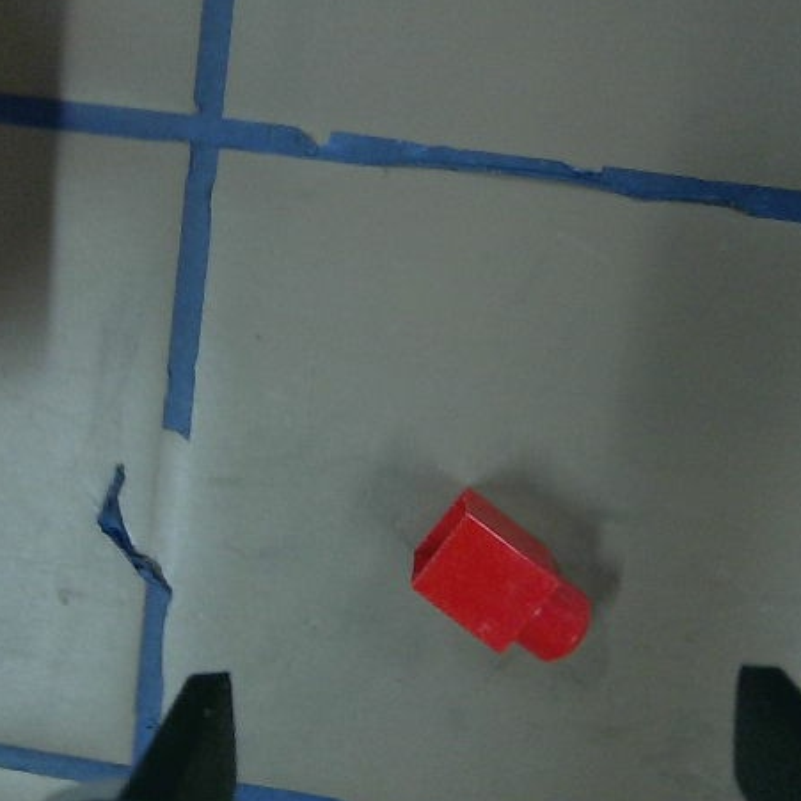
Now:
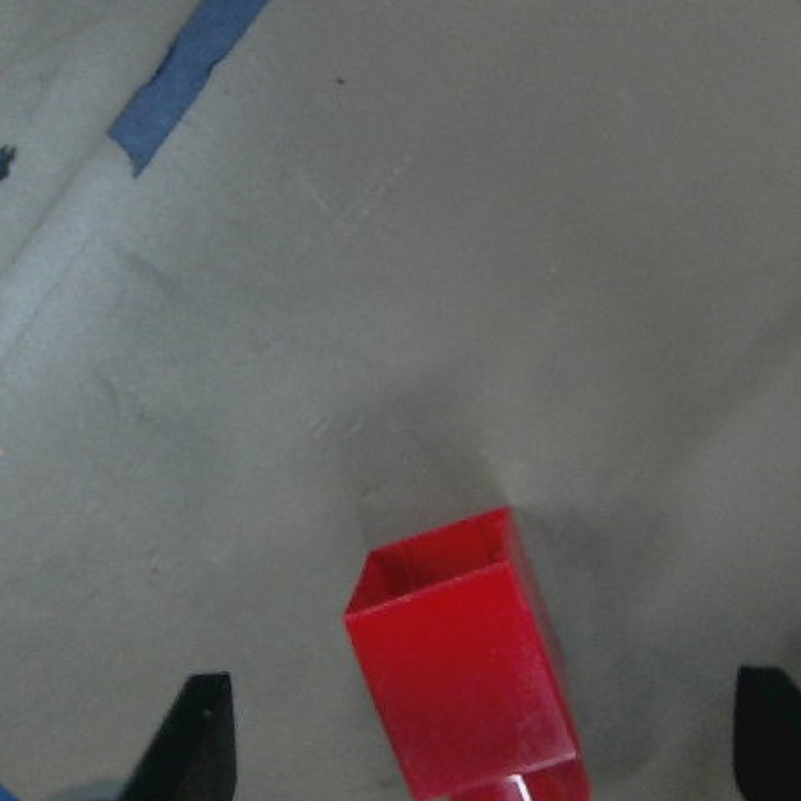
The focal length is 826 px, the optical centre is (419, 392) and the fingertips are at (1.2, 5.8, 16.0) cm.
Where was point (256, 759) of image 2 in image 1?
[427, 693]
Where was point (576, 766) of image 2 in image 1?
[568, 590]
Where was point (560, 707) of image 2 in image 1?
[535, 566]
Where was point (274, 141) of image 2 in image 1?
[244, 383]
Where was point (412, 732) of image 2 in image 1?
[475, 620]
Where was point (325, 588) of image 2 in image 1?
[402, 582]
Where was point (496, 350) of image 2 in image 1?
[412, 415]
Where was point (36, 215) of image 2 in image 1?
[150, 488]
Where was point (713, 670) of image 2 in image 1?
[623, 502]
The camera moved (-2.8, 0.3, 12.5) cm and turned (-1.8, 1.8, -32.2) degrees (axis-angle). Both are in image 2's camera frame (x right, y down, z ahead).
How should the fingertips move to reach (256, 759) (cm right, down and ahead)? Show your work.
Same point in image 1: (427, 693)
Lens distortion: small
Corrected for the turn = (427, 693) rotated by (1.8, -1.8, 32.2) degrees = (249, 618)
Parallax in y = 618 - 759 = -141 px
Pixels from centre = 618 - 392 = 226 px
Depth = (focal length · move down - pixels from centre · move ahead) / parallax = (826 · 0.3 - 226 · 12.5) / (-141) = (247.8 - 2825) / (-141) = -2577.2 / (-141) = 18.3 cm
Right of the camera = (x - centre x) · depth / focal length = (256 - 419) · 18.3 / 826 = -3.6 cm
Down from the camera = (y - centre y) · depth / focal length = (759 - 392) · 18.3 / 826 = 8.1 cm
Offset = (right, down, depth) - fingertips = (-3.6, 8.1, 18.3) - (1.2, 5.8, 16.0) = (-4.8, 2.3, 2.3) cm
Would closing now pinch that exact spot? no
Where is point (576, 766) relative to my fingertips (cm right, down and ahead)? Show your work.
Same point in image 1: (568, 590)
Lens distortion: small
Corrected for the turn = (568, 590) rotated by (1.8, -1.8, 32.2) degrees = (422, 605)
Parallax in y = 605 - 766 = -161 px
Pixels from centre = 605 - 392 = 213 px
Depth = (focal length · move down - pixels from centre · move ahead) / parallax = (826 · 0.3 - 213 · 12.5) / (-161) = (247.8 - 2662.5) / (-161) = -2414.7 / (-161) = 15.0 cm
Right of the camera = (x - centre x) · depth / focal length = (576 - 419) · 15.0 / 826 = 2.9 cm
Down from the camera = (y - centre y) · depth / focal length = (766 - 392) · 15.0 / 826 = 6.8 cm
Offset = (right, down, depth) - fingertips = (2.9, 6.8, 15.0) - (1.2, 5.8, 16.0) = (1.7, 1.0, -1.0) cm
Would closing now pinch that exact spot? yes
